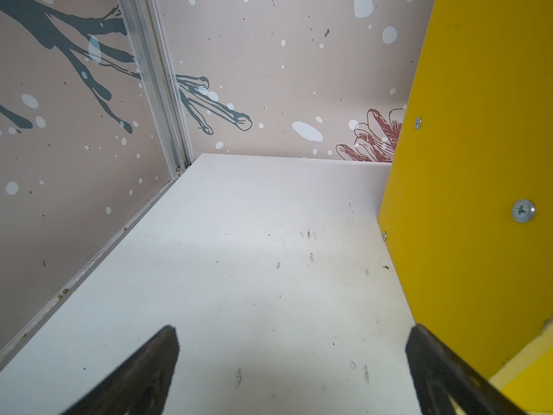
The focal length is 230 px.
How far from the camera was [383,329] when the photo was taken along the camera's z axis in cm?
20.4

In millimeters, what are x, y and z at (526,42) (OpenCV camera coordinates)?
(121, -75, 103)

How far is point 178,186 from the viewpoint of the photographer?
0.406 meters

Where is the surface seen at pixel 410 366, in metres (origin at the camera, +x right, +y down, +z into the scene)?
(0.053, 0.059, 0.090)

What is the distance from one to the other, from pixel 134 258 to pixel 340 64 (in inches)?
16.34

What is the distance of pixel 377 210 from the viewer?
33.5 cm

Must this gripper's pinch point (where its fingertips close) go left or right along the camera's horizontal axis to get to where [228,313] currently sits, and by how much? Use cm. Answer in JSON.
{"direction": "left", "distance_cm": 5.0}

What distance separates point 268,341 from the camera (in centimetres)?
20.4

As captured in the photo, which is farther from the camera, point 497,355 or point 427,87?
point 427,87

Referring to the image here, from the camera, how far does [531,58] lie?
100 millimetres

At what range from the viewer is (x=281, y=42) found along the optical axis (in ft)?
1.287

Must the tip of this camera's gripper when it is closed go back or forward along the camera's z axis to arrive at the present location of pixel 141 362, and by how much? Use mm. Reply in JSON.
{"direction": "back", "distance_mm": 17}

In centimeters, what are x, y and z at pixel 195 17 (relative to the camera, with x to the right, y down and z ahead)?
(-13.5, -29.6, 39.2)

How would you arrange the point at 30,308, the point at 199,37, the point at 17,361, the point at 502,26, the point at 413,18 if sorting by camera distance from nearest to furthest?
the point at 502,26, the point at 17,361, the point at 30,308, the point at 413,18, the point at 199,37

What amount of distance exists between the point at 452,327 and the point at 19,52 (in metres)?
0.458

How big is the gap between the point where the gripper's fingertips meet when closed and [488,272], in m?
0.118

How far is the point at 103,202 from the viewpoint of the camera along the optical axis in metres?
0.363

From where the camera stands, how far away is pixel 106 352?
0.674ft

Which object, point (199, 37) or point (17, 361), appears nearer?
point (17, 361)

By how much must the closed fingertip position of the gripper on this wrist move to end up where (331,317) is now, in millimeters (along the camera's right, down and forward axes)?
(46, 46, 121)

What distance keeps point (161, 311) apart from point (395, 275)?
0.240 m

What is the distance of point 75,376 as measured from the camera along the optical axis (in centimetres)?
19.3

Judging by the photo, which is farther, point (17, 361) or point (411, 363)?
point (17, 361)

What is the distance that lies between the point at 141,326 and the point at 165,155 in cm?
35.5

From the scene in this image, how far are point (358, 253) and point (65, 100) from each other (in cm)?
39.7

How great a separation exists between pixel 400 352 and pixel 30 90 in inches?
17.36

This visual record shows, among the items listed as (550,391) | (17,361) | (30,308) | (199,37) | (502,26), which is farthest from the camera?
(199,37)
